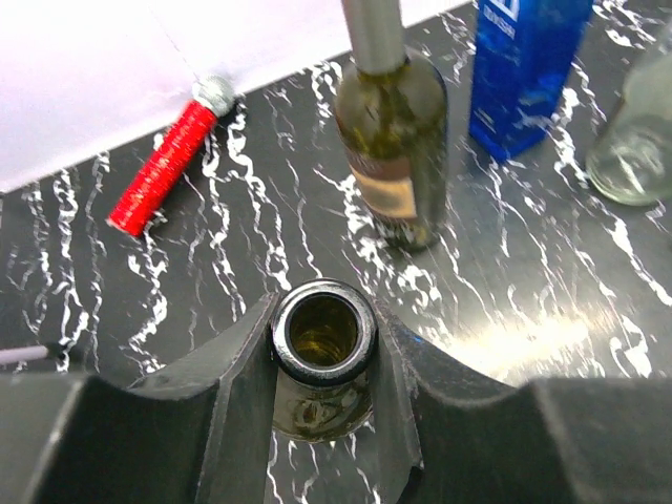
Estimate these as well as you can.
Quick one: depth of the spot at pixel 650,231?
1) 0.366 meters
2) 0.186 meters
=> 1) 0.366 meters
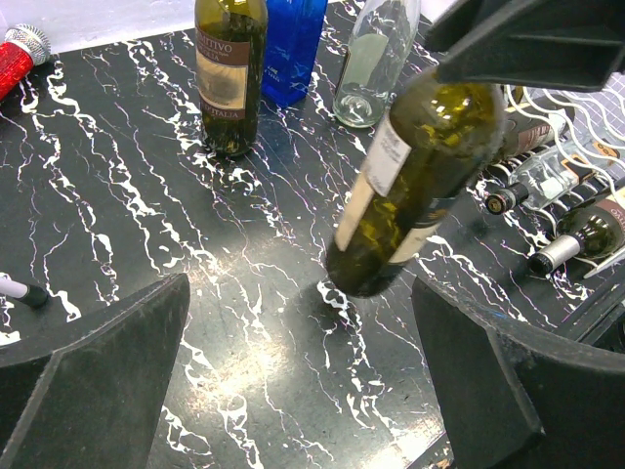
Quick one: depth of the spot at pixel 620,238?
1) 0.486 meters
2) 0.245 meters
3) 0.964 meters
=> 1) 0.486 meters
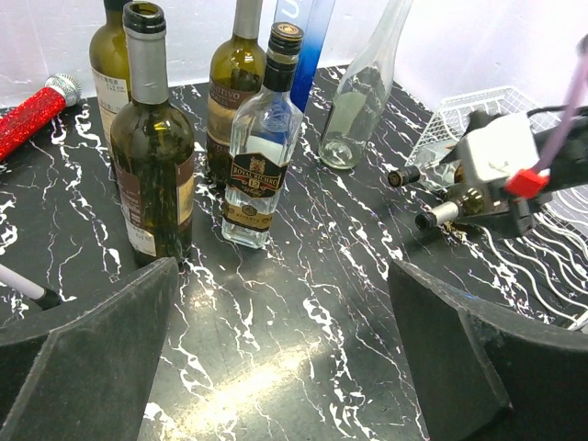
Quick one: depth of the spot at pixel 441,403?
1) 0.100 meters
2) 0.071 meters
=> 1) 0.100 meters
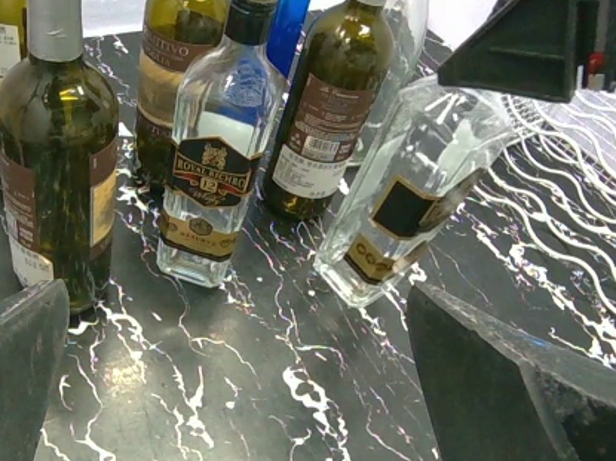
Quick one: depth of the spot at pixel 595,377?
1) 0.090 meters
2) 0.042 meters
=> 1) 0.090 meters
